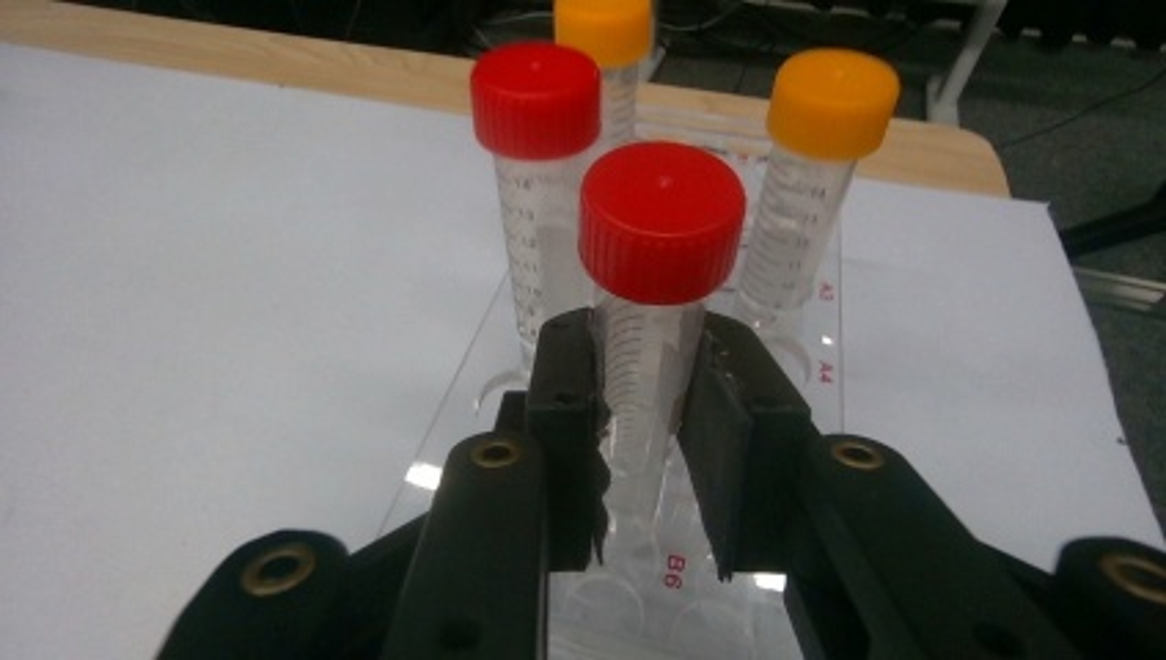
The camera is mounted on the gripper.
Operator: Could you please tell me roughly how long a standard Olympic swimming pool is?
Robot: A standard Olympic swimming pool is 50 metres long.
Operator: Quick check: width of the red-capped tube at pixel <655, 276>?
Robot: Around 16 mm
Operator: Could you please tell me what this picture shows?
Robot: A dark gripper is holding a clear, red-capped tube above a transparent rack, with another red-capped tube and two orange-capped tubes behind it on a white-covered table.
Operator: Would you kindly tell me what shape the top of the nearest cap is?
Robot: The top of the nearest cap is round.
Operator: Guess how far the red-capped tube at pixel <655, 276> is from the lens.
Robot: Around 60 mm
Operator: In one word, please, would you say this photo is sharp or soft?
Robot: Soft
